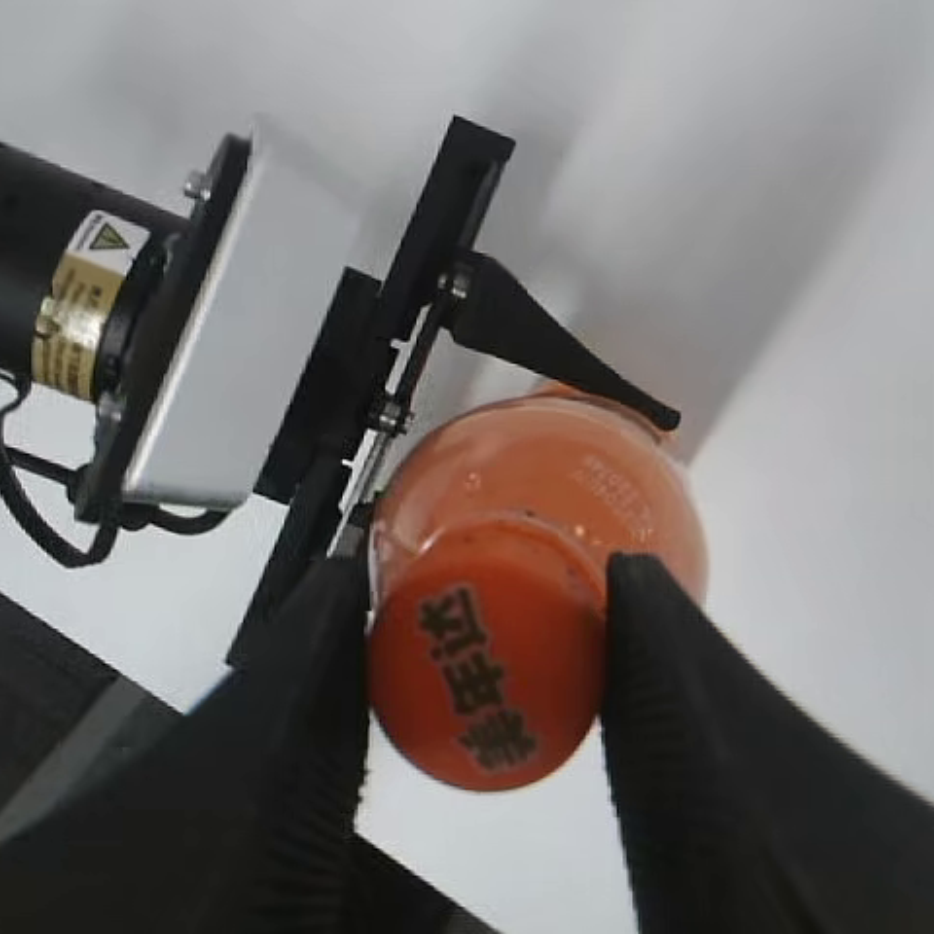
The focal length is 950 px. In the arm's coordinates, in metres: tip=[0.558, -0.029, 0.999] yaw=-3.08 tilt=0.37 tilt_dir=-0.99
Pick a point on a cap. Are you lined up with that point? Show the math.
Cap: at (487, 672)
Spot straight below the gripper: (491, 631)
Offset right in the image ≈ 0.001 m
Offset up in the image ≈ -0.002 m
Image right, in the arm's axes = (cos(yaw), sin(yaw)) = (cos(-3.08), sin(-3.08)) = (-0.998, -0.062)
Image up, in the arm's axes = (-sin(yaw), cos(yaw)) = (0.062, -0.998)
Move = offset right × image right + offset up × image up = 0.001 × (-0.998, -0.062) + (-0.002) × (0.062, -0.998) = (-0.001, 0.002) m
Goal = tip + move = (0.558, -0.029) + (-0.001, 0.002) = (0.557, -0.027) m
Distance to move = √((-0.001)² + 0.002²) = 0.002 m
Lined up (within 0.02 m)? 0.002 < 0.02, so yes
